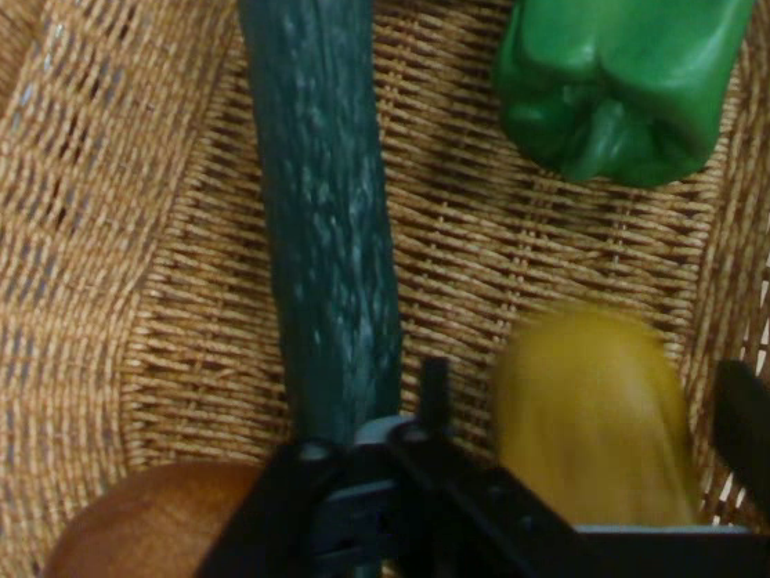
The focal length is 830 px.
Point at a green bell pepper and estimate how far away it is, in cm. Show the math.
Position in the image: (633, 7)
Endpoints: (516, 3), (732, 65)
Apparent span = √((732 − 516)² + (65 − 3)²) = 225 px
Physical span ≈ 5.6 cm
Distance from the camera = focal length × physical span / apparent span = 830 × 5.6 / 225 = 20.7 cm
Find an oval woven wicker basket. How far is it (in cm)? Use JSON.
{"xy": [140, 360], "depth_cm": 25.9}
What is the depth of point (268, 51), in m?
0.21
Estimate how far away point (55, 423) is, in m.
0.24
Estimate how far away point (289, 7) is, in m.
0.21
